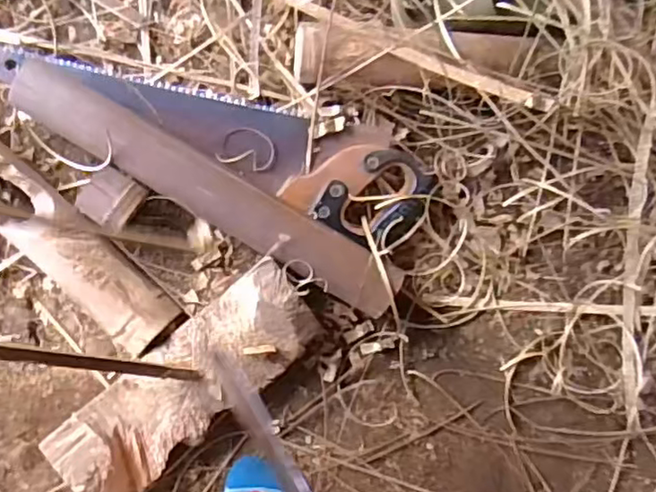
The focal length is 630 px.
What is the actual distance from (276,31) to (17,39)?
11.38 inches

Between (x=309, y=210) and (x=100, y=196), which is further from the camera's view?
(x=309, y=210)

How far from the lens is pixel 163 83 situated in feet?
2.294

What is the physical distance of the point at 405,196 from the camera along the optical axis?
0.700 metres

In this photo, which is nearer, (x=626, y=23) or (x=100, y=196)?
(x=100, y=196)

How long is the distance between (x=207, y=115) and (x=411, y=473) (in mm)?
460

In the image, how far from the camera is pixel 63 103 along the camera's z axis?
0.620 metres

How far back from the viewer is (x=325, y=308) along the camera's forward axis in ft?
2.343

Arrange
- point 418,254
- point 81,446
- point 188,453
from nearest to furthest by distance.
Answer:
point 81,446
point 188,453
point 418,254

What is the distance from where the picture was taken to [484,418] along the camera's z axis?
0.719 meters

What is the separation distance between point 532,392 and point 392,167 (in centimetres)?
30.3

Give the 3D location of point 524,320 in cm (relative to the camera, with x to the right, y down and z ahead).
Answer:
(22.5, 8.6, 74.2)

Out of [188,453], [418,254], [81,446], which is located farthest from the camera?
[418,254]

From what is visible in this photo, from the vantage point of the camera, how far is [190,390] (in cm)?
63.5

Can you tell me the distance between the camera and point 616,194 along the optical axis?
772 millimetres

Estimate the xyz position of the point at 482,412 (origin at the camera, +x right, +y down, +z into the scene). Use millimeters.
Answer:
(172, 187, 721)

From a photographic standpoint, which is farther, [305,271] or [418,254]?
[418,254]

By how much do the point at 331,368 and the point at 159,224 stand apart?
0.249 m

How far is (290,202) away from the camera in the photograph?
2.308 ft

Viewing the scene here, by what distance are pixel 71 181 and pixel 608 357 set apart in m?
0.643

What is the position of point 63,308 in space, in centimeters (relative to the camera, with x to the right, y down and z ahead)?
(-28.4, 6.7, 65.9)

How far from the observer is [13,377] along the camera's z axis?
646 millimetres

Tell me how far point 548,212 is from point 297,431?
0.390 metres
